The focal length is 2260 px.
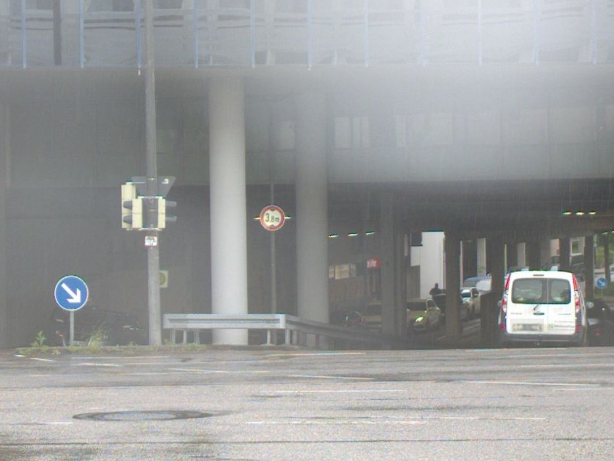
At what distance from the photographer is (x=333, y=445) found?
16.6 meters

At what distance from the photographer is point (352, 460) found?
50.3 ft

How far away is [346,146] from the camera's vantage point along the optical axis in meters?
57.9

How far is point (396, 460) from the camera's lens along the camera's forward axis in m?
15.3

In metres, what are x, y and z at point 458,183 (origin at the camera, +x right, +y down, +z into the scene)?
(4.49, -1.38, 67.53)

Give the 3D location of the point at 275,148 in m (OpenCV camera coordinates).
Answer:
(-0.84, -2.12, 58.79)

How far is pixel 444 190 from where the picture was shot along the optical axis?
222 feet

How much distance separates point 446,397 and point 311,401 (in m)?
1.39

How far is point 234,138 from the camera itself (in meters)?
50.2

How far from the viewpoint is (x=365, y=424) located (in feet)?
60.9

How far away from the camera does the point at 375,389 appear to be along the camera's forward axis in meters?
23.4

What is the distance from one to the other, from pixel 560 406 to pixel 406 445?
4.07m

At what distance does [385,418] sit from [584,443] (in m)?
2.88

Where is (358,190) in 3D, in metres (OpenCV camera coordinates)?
(1.56, -1.19, 68.28)

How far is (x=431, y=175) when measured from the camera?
5773 centimetres
